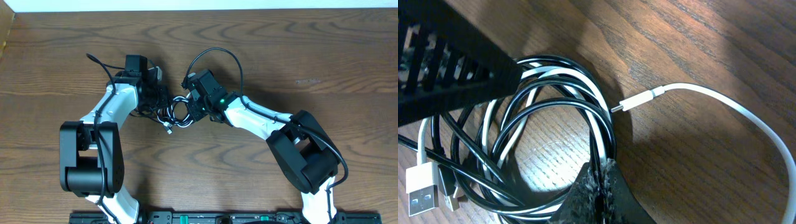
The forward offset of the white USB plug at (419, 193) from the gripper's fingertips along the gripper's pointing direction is 1.6 centimetres.
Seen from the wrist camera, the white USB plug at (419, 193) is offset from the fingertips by 10.5 centimetres to the left.
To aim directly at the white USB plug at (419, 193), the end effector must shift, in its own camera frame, down.
